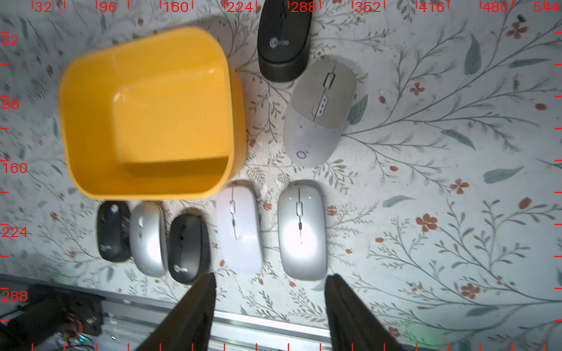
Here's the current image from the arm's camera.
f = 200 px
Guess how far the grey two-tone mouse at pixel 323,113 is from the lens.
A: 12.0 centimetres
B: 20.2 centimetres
B

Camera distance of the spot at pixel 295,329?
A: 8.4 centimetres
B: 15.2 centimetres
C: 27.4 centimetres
C

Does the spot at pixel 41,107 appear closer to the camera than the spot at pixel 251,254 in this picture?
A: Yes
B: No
B

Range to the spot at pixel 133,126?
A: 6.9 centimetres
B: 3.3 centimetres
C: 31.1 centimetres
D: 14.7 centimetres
C

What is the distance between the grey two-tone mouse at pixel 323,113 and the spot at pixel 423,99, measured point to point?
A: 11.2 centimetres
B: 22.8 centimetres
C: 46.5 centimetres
A

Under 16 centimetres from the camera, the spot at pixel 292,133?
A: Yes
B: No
B

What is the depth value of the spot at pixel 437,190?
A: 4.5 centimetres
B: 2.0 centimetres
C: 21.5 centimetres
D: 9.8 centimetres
C

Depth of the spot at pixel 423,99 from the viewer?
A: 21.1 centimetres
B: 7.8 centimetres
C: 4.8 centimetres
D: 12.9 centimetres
A

